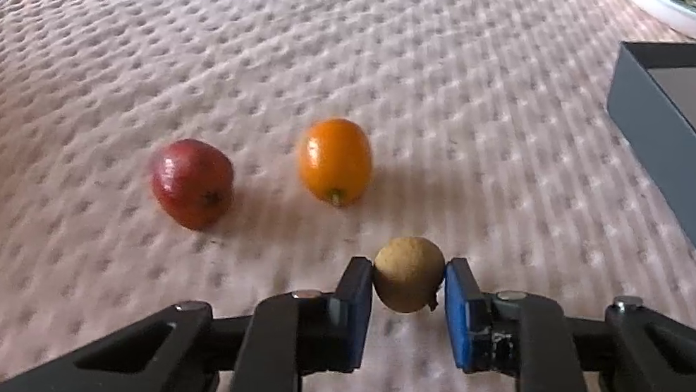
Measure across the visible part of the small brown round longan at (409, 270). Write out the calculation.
Physical size ≈ 2.1 cm
Edge pixels: (409, 236), (409, 313)
Apparent size = 313 − 236 = 77 px
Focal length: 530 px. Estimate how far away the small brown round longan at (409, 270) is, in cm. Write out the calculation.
Distance from the camera = focal length × physical size / apparent size = 530 × 2.1 / 77 = 14.5 cm
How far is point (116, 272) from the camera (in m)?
0.179
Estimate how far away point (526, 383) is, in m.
0.071
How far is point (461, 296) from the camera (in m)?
0.110
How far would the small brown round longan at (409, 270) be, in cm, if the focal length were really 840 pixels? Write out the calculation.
Distance from the camera = focal length × physical size / apparent size = 840 × 2.1 / 77 = 22.9 cm
